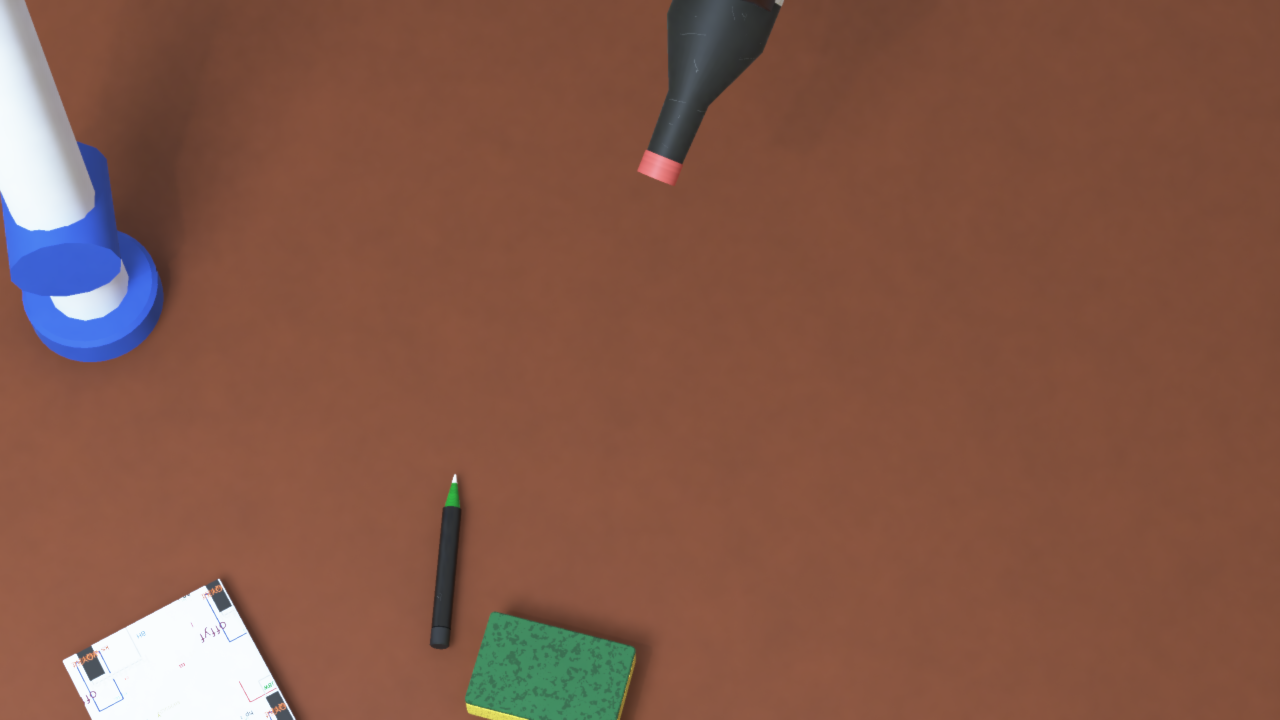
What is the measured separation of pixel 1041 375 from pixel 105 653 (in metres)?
0.78

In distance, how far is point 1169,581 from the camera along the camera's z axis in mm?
1874

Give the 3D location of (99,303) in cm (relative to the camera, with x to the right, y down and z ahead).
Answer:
(-43.1, -4.5, 190.8)

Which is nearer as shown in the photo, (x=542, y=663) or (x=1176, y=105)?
(x=542, y=663)

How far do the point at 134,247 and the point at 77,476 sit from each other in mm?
194

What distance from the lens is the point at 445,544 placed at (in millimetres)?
1868

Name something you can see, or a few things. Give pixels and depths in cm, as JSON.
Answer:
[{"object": "marker", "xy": [446, 570], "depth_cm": 185.9}]

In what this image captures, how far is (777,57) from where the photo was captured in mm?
2076

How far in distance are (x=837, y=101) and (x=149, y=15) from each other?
60.5cm

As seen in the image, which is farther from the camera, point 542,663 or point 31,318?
point 31,318

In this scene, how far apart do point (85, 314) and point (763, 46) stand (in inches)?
23.33

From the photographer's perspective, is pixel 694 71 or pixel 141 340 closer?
pixel 694 71

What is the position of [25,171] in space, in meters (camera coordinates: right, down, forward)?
(-0.439, -0.135, 1.709)

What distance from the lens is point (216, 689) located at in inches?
71.59

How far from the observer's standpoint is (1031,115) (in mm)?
2053

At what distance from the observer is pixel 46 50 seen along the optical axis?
6.808 feet

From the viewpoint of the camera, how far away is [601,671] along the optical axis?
180.7cm

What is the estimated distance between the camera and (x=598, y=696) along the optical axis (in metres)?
1.80
